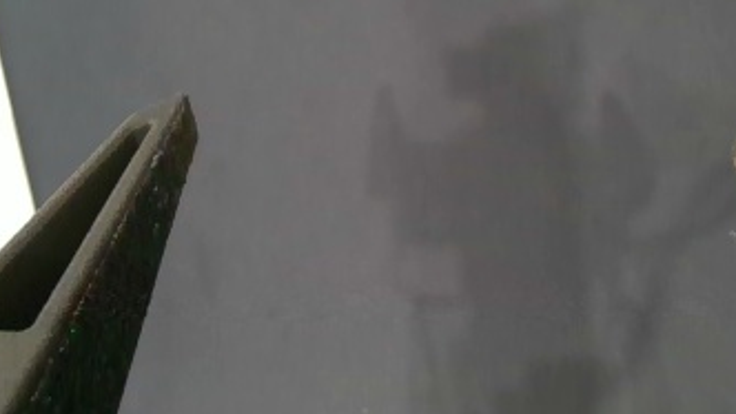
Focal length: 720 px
Not the pixel distance, the real one: how far is the spot at pixel (610,286) from the spot at pixel (624,271)?
Answer: 10 millimetres
Not the pixel distance, the real one: how far is the spot at pixel (54,237) from the spot at pixel (646,226)?
Answer: 292 millimetres
Not the pixel distance, the real one: how far is the spot at pixel (380,25) from the spot at pixel (537,368)?
Answer: 185 millimetres
What is the depth value of the spot at pixel (537,368)?
Answer: 361 millimetres
For this image, determine the depth of the spot at pixel (54,237).
Answer: 93 millimetres
Tell me the distance between the camera and the spot at pixel (624,271).
Answer: 339 millimetres
Checking: how far is the spot at pixel (544,136) from my camera right now?
Answer: 329 millimetres
How far is the spot at pixel (646,226) from me, looking through this camera?
Answer: 331 millimetres
